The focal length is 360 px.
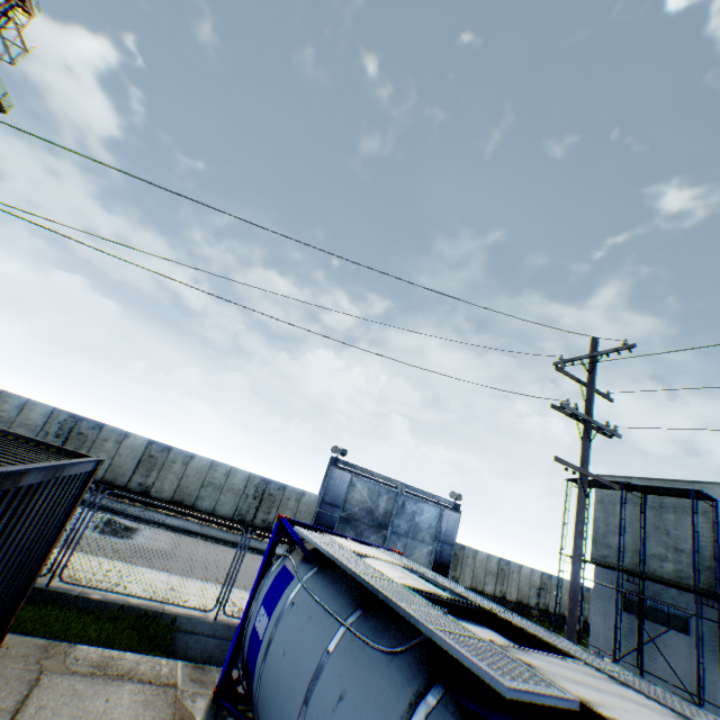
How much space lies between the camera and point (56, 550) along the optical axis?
33.0 ft

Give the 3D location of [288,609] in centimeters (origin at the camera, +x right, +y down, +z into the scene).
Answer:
(-103, 360, 520)

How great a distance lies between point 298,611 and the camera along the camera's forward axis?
16.2ft

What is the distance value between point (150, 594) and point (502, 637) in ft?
30.0

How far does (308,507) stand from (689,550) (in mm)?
20498

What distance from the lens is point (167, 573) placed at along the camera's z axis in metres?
11.2

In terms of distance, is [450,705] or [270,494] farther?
[270,494]

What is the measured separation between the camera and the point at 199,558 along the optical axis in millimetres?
14609

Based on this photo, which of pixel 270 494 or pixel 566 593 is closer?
pixel 270 494

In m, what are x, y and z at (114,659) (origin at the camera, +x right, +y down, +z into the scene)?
(-4.29, 5.23, 6.28)

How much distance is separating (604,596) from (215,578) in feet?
68.8

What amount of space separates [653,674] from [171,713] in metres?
21.8

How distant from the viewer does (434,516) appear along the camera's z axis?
27.4m

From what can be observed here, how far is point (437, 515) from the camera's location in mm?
27547

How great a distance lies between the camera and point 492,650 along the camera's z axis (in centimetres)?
282

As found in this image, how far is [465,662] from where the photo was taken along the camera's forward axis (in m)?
2.47

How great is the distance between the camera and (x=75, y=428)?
64.0 ft

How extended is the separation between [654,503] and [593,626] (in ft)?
25.0

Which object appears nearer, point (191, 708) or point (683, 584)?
point (191, 708)

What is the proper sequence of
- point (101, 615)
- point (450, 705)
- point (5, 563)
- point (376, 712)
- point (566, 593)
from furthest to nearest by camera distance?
point (566, 593), point (101, 615), point (5, 563), point (376, 712), point (450, 705)

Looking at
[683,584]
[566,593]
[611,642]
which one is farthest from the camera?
[566,593]

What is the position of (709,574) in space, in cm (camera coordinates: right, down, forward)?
(1630, 1000, 1680)

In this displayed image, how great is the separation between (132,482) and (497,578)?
90.3 ft
